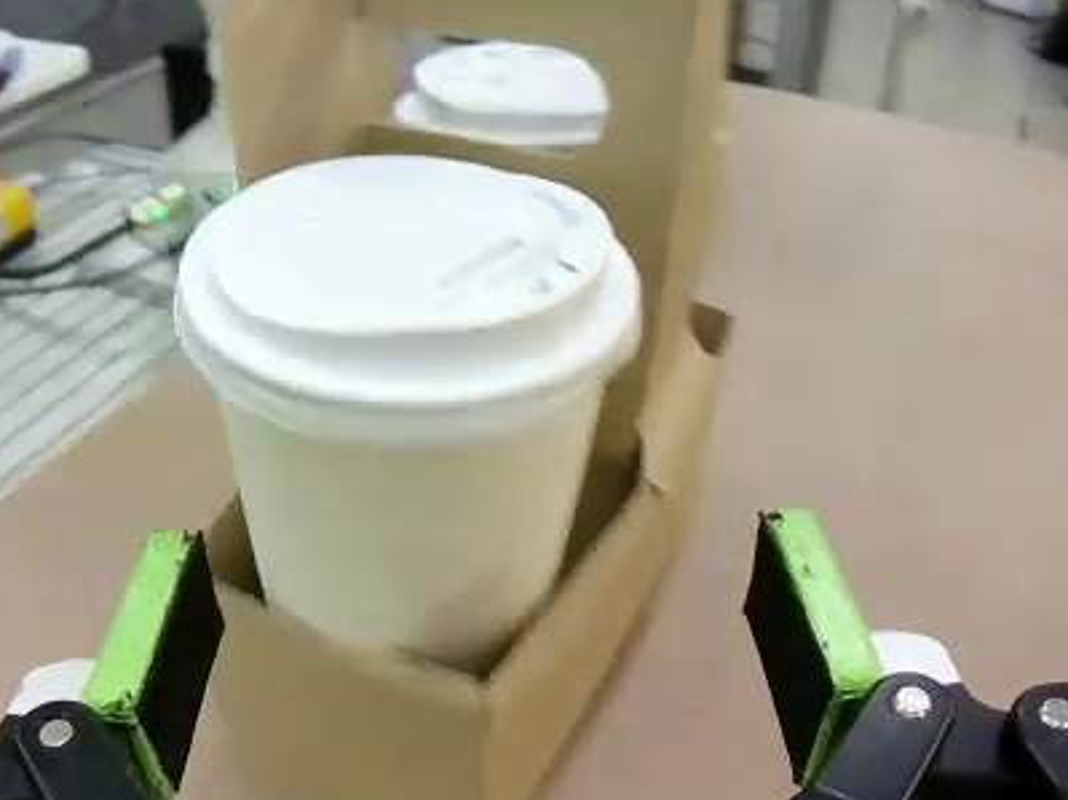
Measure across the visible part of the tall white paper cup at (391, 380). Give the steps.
Real size ≈ 10.6 cm
Opposite edges: (335, 636), (441, 158)
Apparent size = √((441 - 335)² + (636 - 158)²) = 490 px
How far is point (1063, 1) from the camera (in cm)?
404.1
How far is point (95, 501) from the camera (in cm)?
36.6
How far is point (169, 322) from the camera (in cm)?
73.9
